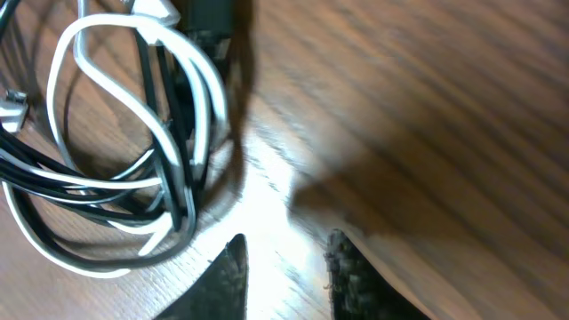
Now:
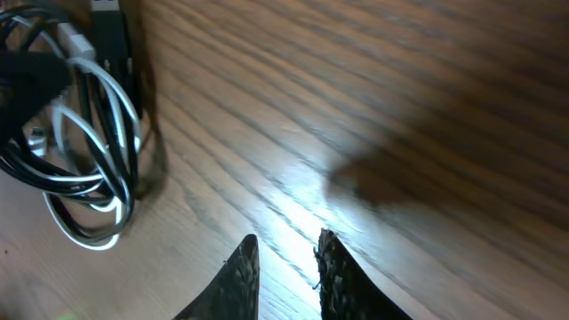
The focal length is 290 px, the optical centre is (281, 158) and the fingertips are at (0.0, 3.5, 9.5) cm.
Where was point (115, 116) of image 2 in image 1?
[195, 116]
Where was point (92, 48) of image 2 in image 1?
[177, 13]
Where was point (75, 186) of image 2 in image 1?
[77, 190]
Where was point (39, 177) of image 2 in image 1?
[17, 168]
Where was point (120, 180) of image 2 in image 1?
[187, 203]
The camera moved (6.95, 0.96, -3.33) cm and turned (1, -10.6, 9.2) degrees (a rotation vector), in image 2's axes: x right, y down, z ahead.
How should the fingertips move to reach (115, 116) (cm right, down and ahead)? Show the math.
In image 1: (195, 116)
Lens distortion: small
With the camera's turn undone = (195, 116) rotated by (-1, 10.6, -9.2) degrees = (246, 132)
Parallax in x = 246 − 115 = 131 px
Pixels from centre = 246 − 281 = -35 px
Depth = (focal length × move right − pixels from centre × move ahead) / parallax = (290 × 6.95 − (-35) × (-3.33)) / 131 = (2015.5 − 116.55) / 131 = 1898.95 / 131 = 14.5 cm
Right of the camera = (x − centre x) × depth / focal length = (115 − 281) × 14.5 / 290 = -8.3 cm
Down from the camera = (y − centre y) × depth / focal length = (116 − 158) × 14.5 / 290 = -2.1 cm
Offset = (right, down, depth) − fingertips = (-8.3, -2.1, 14.5) − (0.0, 3.5, 9.5) = (-8.3, -5.6, 5.0) cm
If I closed now, would that point be between the fingertips? no
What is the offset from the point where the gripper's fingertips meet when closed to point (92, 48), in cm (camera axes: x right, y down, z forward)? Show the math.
In image 1: (177, 13)
Lens distortion: small
With the camera's turn undone = (177, 13) rotated by (-1, 10.6, -9.2) degrees = (215, 40)
Parallax in x = 215 − 92 = 123 px
Pixels from centre = 215 − 281 = -66 px
Depth = (focal length × move right − pixels from centre × move ahead) / parallax = (290 × 6.95 − (-66) × (-3.33)) / 123 = (2015.5 − 219.78) / 123 = 1795.72 / 123 = 14.6 cm
Right of the camera ≈ -9.7 cm
Down from the camera ≈ -5.6 cm
Offset = (right, down, depth) − fingertips = (-9.7, -5.6, 14.6) − (0.0, 3.5, 9.5) = (-9.7, -9.1, 5.1) cm
If I closed now, would that point be between the fingertips? no
